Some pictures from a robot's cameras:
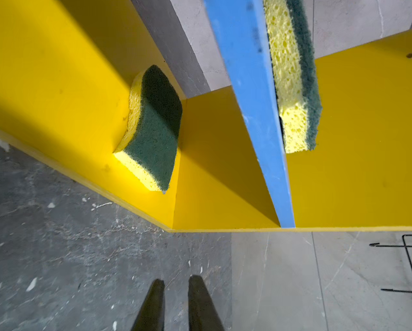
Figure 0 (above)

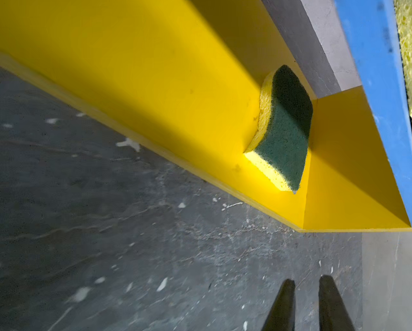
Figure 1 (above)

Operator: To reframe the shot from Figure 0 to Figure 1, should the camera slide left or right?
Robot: Left.
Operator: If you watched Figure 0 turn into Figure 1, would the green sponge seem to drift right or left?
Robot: Right.
